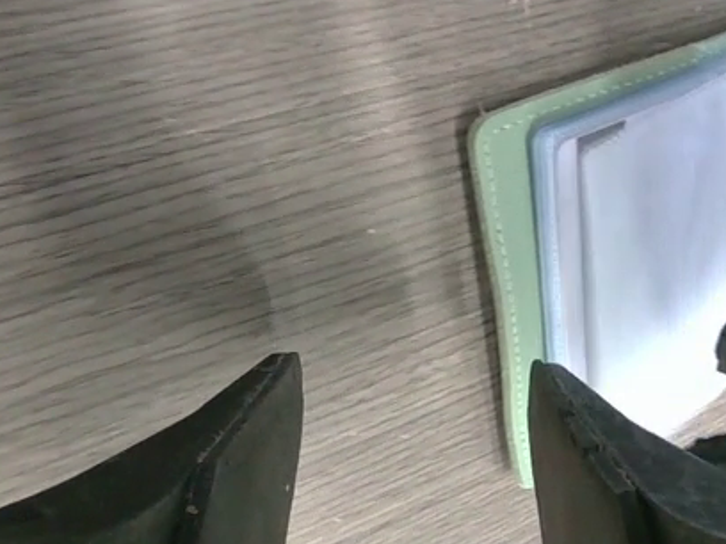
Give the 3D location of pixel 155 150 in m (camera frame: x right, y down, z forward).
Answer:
(-0.035, -0.021, 0.134)

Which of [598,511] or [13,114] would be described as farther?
[13,114]

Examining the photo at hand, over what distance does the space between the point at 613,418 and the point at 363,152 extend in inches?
2.77

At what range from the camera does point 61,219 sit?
133mm

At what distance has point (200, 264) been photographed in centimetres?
14.6

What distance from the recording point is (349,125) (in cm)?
14.5

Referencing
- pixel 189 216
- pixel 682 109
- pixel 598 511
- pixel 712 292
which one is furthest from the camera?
pixel 712 292

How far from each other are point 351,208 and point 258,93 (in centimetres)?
3.0

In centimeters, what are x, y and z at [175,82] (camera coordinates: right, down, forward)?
(-3.1, -3.1, 13.0)

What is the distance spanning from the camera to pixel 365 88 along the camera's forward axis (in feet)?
0.471

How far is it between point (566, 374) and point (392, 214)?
0.049 metres

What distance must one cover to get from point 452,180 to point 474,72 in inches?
0.88

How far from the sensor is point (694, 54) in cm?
16.6

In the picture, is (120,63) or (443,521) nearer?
(120,63)

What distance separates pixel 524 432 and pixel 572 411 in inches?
3.31

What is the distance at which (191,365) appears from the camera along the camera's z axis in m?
0.154

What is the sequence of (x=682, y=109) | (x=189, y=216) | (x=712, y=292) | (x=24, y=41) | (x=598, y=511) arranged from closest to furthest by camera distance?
(x=598, y=511)
(x=24, y=41)
(x=189, y=216)
(x=682, y=109)
(x=712, y=292)

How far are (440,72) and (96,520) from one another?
4.10 inches

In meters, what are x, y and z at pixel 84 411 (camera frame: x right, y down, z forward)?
(-0.052, 0.026, 0.149)

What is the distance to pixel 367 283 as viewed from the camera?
0.162 metres

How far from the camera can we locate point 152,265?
0.467 ft

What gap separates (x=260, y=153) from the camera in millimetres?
141
